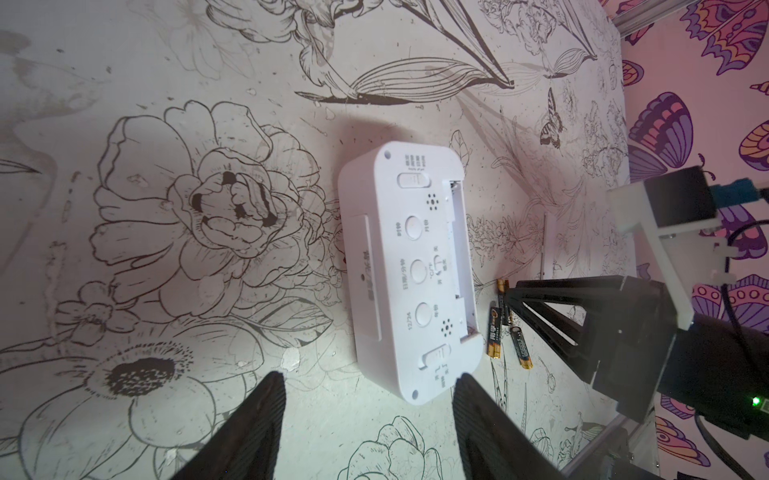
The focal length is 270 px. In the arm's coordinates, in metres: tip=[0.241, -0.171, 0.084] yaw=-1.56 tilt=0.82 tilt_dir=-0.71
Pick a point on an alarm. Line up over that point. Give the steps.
Alarm: at (415, 270)
Where the gripper would land: (296, 341)
Offset right in the picture ≈ 0.048 m
Offset up in the picture ≈ 0.038 m
Picture right, in the arm's axes = (cos(yaw), sin(yaw)) = (cos(-1.56), sin(-1.56)) = (0.011, -1.000)
Picture up, in the arm's axes = (-sin(yaw), cos(yaw)) = (1.000, 0.011)
Move = offset right * picture right + offset up * picture up = 0.048 * (0.011, -1.000) + 0.038 * (1.000, 0.011) = (0.039, -0.048) m
Goal = tip + move = (0.241, -0.171) + (0.039, -0.048) = (0.280, -0.219) m
Distance to move = sqrt(0.039^2 + (-0.048)^2) = 0.062 m
Lined up before moving (within 0.02 m)? 0.062 >= 0.02, so no
